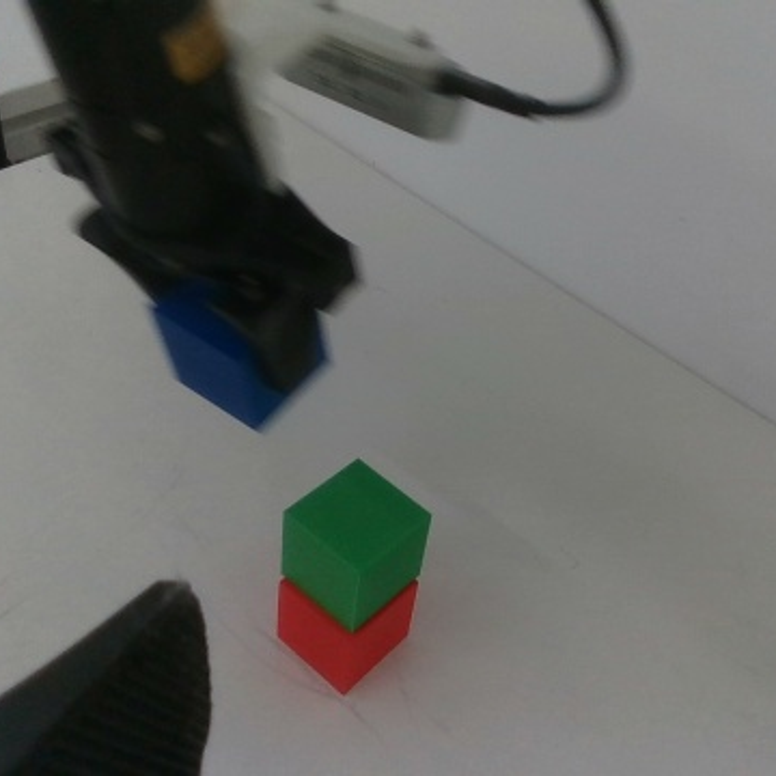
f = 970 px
Report the depth value at the green cube @ (356,529). [mm] Answer in JSON.
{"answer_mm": 444}
How wide is the green cube @ (356,529), so I know how far to open the claw (mm)? Answer in JSON.
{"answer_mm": 66}
